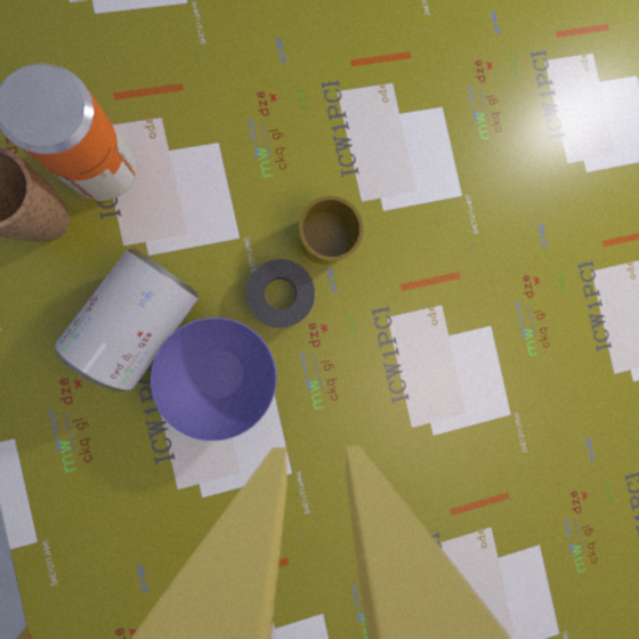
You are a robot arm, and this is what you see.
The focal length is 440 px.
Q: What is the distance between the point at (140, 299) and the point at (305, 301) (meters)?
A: Roughly 0.152 m
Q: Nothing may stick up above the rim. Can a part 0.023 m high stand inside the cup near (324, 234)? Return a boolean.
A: True
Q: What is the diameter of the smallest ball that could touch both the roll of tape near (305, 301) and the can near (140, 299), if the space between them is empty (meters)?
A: Roughly 0.045 m
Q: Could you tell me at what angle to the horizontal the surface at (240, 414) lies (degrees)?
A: Roughly 55 deg
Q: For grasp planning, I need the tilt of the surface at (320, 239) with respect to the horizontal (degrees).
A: Roughly 0 deg
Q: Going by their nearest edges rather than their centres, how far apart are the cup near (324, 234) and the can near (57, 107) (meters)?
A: Roughly 0.166 m
